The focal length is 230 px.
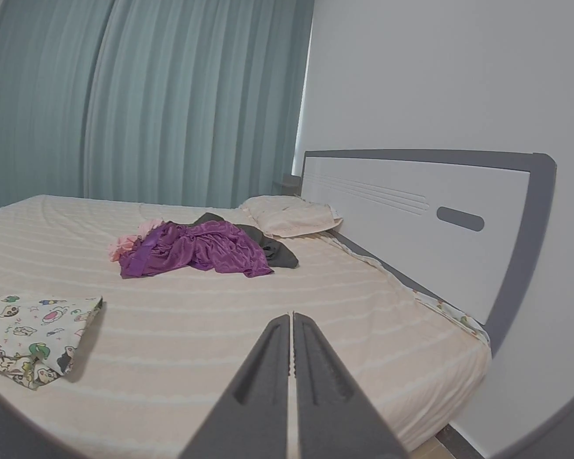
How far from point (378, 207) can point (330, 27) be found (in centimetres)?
142.8

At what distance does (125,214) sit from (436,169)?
4.717 ft

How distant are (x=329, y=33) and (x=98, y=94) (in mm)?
1855

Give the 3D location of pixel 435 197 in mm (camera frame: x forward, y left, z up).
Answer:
(614, -453, 87)

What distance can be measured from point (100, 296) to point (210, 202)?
1.454m

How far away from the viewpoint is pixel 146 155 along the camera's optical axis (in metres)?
1.556

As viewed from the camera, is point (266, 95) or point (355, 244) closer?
point (355, 244)

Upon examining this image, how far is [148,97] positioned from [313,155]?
4.507 ft

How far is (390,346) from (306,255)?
0.510m

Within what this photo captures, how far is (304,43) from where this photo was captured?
5.262 ft

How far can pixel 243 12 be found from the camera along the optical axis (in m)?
1.369

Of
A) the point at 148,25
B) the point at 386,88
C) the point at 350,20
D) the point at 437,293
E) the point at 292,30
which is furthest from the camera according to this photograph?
the point at 292,30

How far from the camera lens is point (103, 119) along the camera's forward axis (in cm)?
134.2

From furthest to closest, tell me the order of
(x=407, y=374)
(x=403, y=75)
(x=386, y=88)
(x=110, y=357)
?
(x=386, y=88) → (x=403, y=75) → (x=407, y=374) → (x=110, y=357)

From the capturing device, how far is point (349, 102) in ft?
3.614

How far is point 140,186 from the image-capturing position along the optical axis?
1.616 meters

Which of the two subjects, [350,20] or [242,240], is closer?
[242,240]

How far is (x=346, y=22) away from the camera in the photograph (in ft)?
3.495

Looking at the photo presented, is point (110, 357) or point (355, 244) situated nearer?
point (110, 357)

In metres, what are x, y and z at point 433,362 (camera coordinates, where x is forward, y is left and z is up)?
(0.395, -0.302, -0.285)

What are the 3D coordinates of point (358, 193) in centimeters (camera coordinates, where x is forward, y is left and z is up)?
(101.3, -33.1, 16.1)

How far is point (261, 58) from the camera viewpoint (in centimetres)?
155.9

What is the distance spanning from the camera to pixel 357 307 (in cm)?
59.2
